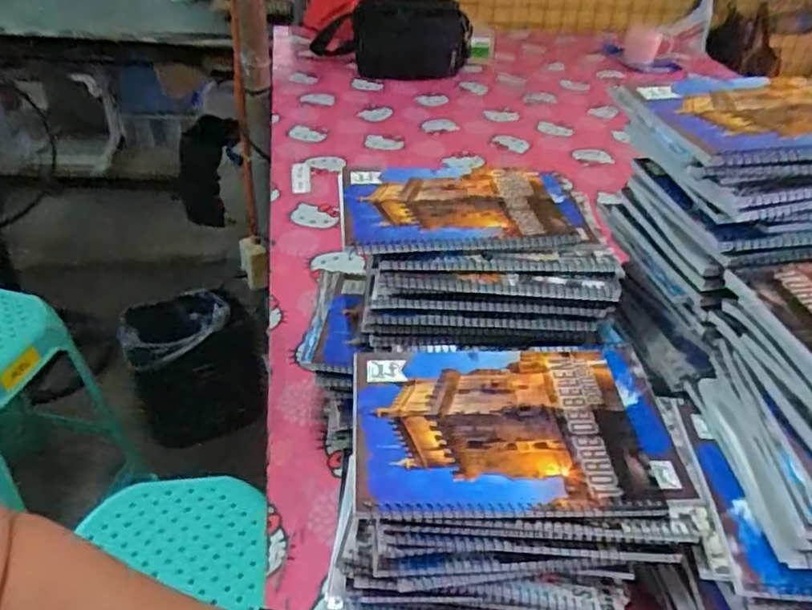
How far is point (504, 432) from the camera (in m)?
0.44
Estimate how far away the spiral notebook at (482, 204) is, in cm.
57.3
